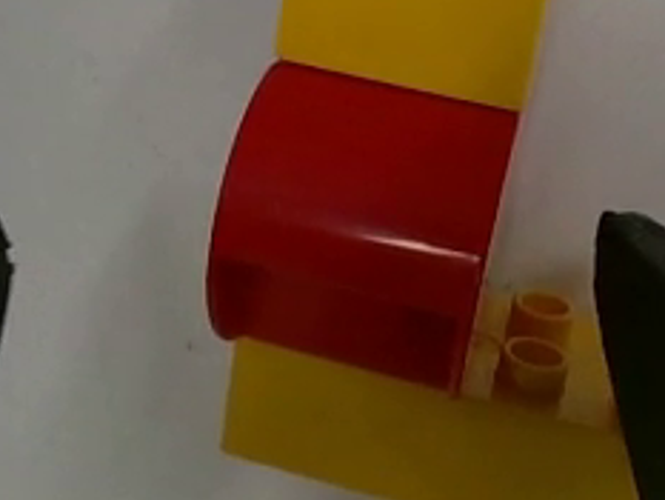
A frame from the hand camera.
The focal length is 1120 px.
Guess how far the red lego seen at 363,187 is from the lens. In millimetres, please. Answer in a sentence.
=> Seen from the camera, the red lego seen at 363,187 lies at a depth of 133 mm.
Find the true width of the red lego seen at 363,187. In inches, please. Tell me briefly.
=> The red lego seen at 363,187 measures 1.3 in across.
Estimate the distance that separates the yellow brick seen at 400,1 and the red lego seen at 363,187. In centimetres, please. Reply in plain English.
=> Straight-line distance, the yellow brick seen at 400,1 to the red lego seen at 363,187: 2.3 cm.
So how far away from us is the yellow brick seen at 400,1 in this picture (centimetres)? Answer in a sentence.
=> The range from the camera to the yellow brick seen at 400,1 is 13.5 cm.
